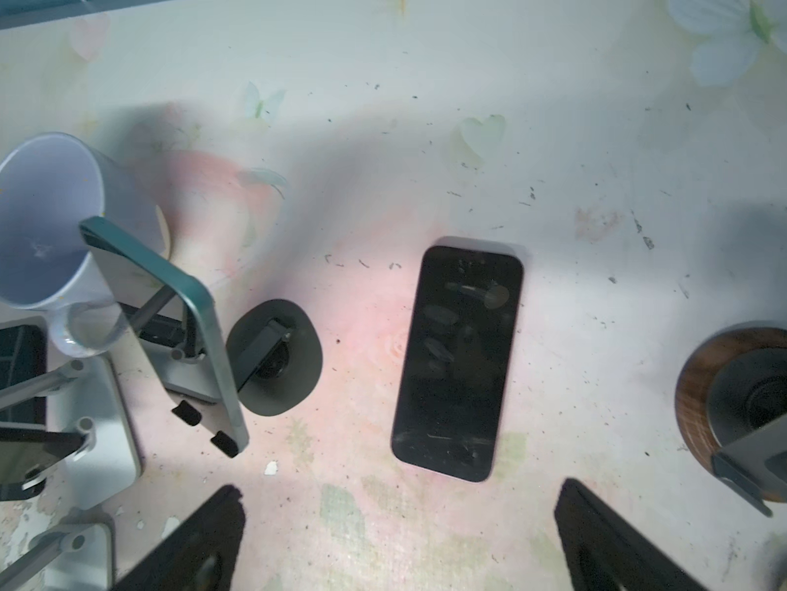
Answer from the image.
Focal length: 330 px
Depth-wise, along the approach, the black round stand at (x=299, y=382) lies in front of the fingers by 5.8 in.
The side of the gripper that the empty wooden-based stand at (x=752, y=394) is on is the right.
The horizontal offset in the image from the tool tip to the black round stand at (x=299, y=382) is 2.8 in to the left.
The approach depth from the fingertips to the empty wooden-based stand at (x=752, y=394) is about 3.4 in.
